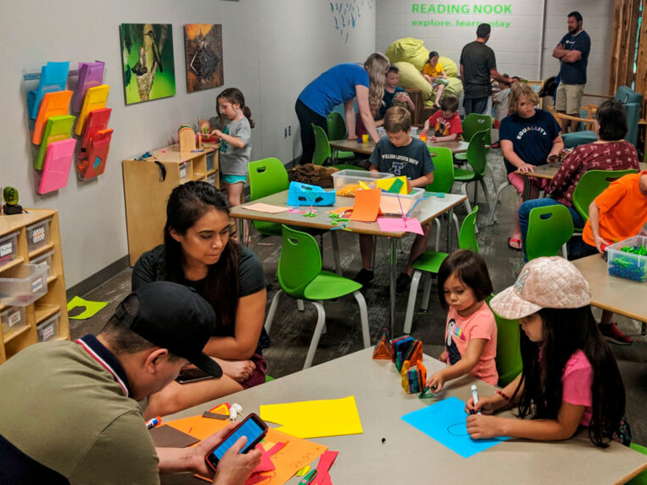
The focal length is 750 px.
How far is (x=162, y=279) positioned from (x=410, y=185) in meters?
2.60

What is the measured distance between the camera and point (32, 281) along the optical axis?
4.03 meters

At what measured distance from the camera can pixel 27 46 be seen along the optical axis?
468 cm

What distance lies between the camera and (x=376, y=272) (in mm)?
5924

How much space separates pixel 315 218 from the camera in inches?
177

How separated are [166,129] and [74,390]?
207 inches

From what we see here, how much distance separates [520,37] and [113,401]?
12.9 metres

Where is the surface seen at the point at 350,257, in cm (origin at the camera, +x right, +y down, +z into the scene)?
(23, 13, 627)

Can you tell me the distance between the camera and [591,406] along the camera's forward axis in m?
2.15

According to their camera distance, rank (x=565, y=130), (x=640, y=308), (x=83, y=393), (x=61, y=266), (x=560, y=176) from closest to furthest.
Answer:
1. (x=83, y=393)
2. (x=640, y=308)
3. (x=61, y=266)
4. (x=560, y=176)
5. (x=565, y=130)

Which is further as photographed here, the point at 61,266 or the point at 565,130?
the point at 565,130

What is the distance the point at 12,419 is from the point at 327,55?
32.2ft

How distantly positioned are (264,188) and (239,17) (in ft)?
10.4

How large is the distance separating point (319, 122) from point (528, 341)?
553 centimetres

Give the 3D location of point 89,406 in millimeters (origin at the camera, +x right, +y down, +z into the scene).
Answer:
(-473, 331, 1527)

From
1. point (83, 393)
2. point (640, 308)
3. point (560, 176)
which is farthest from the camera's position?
point (560, 176)

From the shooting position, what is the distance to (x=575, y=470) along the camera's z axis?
6.56ft

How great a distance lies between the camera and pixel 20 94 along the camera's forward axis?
4.64 metres

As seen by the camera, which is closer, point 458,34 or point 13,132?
point 13,132

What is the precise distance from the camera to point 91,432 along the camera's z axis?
1514 millimetres

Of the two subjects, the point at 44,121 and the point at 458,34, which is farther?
the point at 458,34

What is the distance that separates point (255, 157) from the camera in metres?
8.28

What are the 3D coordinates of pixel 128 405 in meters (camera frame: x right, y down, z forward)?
(-0.42, 0.35, 1.61)
